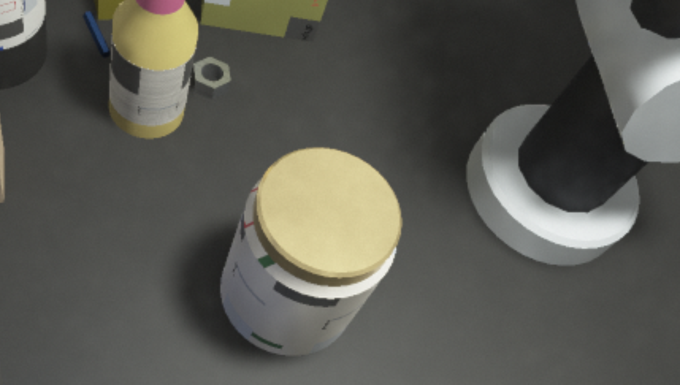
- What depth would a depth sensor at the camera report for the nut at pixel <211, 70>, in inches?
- The range from the camera to the nut at pixel <211, 70> is 23.3 inches.
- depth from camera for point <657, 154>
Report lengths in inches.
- Point <657, 154> has a depth from the camera of 19.3 inches.
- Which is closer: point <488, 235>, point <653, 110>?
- From the camera's viewpoint, the closer of point <488, 235> and point <653, 110> is point <653, 110>.
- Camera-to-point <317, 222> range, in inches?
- Measured from the camera, point <317, 222> is 16.6 inches away.
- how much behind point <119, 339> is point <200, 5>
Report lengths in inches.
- Along the optical axis, point <200, 5> is offset behind point <119, 339> by 6.3 inches.
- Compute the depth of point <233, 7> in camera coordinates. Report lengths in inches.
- From where the picture was taken, point <233, 7> is about 23.9 inches away.
